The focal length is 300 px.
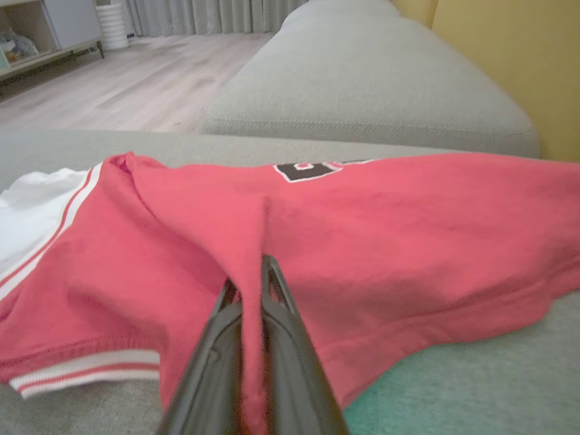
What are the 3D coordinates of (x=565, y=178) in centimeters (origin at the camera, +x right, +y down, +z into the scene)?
(16.5, -2.3, 19.6)

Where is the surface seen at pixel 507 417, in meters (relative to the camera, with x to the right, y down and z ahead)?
(0.087, 0.080, 0.121)

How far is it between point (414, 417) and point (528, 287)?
8.8 centimetres

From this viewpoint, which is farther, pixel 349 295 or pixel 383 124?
pixel 383 124

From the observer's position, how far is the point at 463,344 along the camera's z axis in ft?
0.471

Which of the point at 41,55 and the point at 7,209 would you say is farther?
the point at 41,55

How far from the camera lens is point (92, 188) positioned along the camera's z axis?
0.210 meters

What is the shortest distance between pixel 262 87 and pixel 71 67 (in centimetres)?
269.2

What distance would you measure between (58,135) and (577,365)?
0.518 m

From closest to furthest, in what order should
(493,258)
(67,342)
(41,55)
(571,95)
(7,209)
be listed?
(67,342)
(493,258)
(7,209)
(571,95)
(41,55)

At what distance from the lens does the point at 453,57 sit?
704mm

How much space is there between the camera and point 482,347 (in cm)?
14.3

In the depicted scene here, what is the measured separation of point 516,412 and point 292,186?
15.5 cm

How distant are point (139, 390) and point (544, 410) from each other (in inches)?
6.68

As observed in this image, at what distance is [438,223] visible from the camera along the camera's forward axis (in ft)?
0.571

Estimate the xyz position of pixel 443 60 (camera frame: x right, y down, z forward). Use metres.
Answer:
(0.307, -0.316, 0.663)

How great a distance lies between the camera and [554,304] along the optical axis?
6.42 inches

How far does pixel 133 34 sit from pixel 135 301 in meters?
4.260

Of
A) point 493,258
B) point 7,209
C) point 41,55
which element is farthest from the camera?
point 41,55

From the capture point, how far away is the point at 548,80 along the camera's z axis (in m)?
0.527

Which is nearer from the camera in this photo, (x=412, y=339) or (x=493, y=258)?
(x=412, y=339)

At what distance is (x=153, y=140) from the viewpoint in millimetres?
329

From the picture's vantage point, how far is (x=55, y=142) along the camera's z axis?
339 mm
